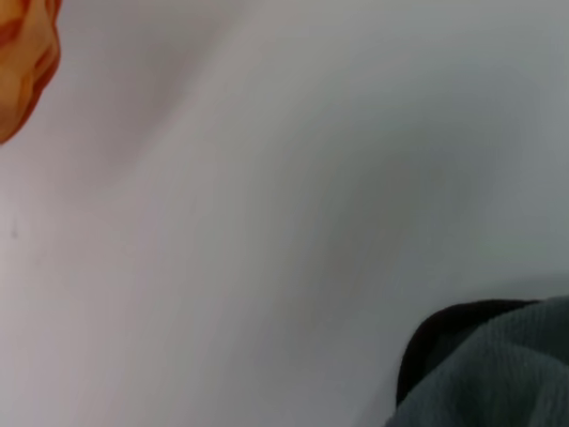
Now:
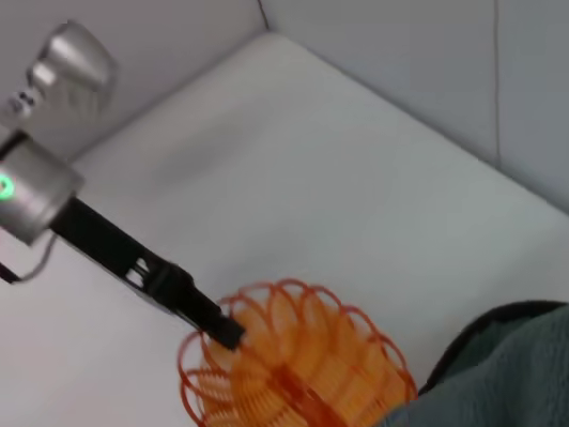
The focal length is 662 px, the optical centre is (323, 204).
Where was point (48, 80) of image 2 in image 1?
out of view
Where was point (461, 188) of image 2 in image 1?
out of view
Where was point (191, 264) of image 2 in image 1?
out of view
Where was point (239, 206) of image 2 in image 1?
out of view
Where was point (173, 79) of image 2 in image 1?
out of view
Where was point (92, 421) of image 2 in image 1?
out of view
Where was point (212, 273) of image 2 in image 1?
out of view
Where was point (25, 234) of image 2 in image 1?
out of view
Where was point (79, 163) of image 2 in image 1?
out of view
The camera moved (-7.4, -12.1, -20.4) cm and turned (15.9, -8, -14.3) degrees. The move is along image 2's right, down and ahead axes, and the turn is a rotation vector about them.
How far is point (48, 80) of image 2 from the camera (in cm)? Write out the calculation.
Match in image 1: out of view, so can't triangulate
Depth ≈ 38.3 cm
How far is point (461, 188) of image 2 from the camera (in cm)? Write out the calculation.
Match in image 1: out of view, so can't triangulate
Depth ≈ 57.1 cm
